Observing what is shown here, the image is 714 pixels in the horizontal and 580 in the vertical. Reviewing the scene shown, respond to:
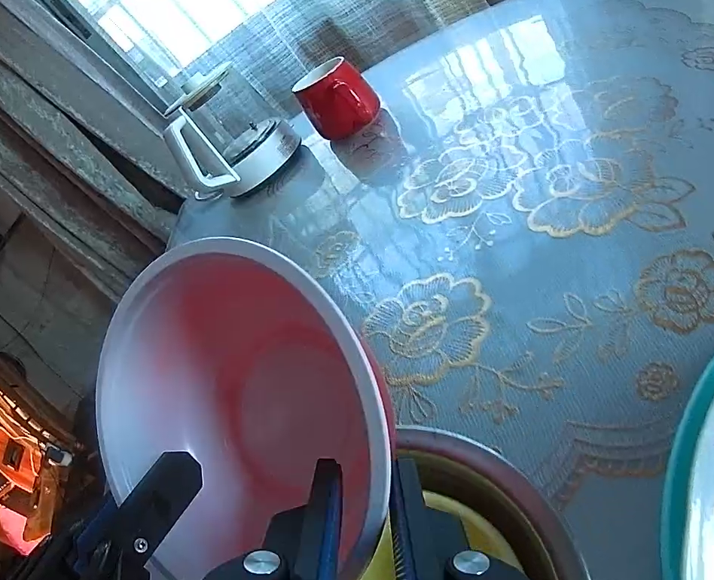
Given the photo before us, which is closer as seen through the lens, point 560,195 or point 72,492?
point 560,195

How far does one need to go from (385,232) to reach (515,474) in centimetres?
26.3

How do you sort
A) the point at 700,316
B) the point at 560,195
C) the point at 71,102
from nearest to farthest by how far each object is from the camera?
the point at 700,316 < the point at 560,195 < the point at 71,102

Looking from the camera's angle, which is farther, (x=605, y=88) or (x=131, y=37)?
(x=131, y=37)

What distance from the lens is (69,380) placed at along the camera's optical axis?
1471mm

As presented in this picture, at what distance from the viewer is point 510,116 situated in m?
0.397

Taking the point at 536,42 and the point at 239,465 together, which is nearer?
the point at 239,465

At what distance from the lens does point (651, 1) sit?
1.398 ft

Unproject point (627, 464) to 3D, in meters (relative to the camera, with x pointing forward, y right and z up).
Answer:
(0.162, 0.116, -0.071)

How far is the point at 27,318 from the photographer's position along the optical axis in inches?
51.49

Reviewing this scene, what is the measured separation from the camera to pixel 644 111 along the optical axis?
301 mm

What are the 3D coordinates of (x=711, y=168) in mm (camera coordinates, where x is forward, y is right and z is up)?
(231, 231, 89)

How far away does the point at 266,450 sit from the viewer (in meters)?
0.166

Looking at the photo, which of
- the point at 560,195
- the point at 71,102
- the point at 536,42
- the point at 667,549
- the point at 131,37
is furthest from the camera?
the point at 131,37

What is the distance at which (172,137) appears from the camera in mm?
520

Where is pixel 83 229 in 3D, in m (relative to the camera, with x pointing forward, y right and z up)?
(1.058, -0.715, 0.179)

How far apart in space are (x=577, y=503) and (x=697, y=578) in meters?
0.075

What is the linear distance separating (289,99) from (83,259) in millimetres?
689

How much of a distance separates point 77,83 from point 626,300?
1.062 meters

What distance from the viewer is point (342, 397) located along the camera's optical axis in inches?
6.01

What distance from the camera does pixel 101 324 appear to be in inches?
54.16

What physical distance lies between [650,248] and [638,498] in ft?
0.468

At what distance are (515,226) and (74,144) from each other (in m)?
0.945
